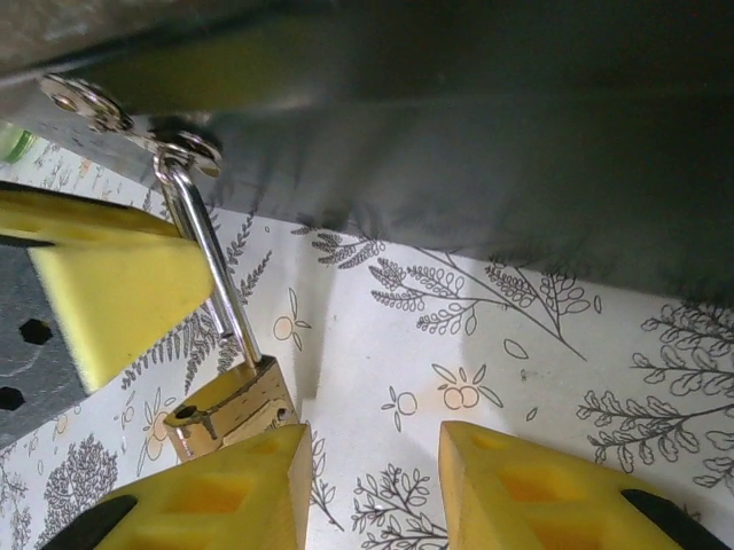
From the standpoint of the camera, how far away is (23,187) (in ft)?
0.43

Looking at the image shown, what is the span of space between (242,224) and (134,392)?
8.4 centimetres

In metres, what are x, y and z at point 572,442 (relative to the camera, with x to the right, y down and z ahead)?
(0.041, 0.034, 0.091)

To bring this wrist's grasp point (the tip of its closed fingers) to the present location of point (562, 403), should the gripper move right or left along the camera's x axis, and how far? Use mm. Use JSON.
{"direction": "right", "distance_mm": 39}

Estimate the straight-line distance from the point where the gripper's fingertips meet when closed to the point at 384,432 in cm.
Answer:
2.2

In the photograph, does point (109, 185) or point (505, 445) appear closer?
point (505, 445)

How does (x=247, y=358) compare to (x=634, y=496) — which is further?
(x=247, y=358)

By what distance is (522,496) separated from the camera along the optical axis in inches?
2.86

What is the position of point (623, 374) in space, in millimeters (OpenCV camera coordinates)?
(51, 20, 89)

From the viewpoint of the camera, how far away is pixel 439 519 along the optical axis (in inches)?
3.95

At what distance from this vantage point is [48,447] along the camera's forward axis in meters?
0.21

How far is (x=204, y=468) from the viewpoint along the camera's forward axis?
2.83 inches

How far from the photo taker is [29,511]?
0.20 meters

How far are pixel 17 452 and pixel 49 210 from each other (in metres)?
0.18

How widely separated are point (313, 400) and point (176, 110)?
0.278ft

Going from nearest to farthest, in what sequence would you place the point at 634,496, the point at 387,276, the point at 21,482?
the point at 634,496, the point at 387,276, the point at 21,482

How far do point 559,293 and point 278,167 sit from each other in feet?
0.23

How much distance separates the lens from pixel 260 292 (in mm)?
158

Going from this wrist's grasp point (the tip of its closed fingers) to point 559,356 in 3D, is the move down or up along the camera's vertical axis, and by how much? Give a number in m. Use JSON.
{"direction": "up", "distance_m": 0.018}

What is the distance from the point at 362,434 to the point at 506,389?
0.04 metres

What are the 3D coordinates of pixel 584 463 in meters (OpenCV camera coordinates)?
(0.034, 0.030, 0.071)

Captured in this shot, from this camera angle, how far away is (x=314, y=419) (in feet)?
0.42

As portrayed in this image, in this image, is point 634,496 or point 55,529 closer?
point 634,496

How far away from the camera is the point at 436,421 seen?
10.8cm

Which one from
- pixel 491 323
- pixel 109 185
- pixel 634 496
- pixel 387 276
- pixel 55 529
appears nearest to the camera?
pixel 634 496

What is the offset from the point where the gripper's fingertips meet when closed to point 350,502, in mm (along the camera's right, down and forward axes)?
(-6, 23, 21)
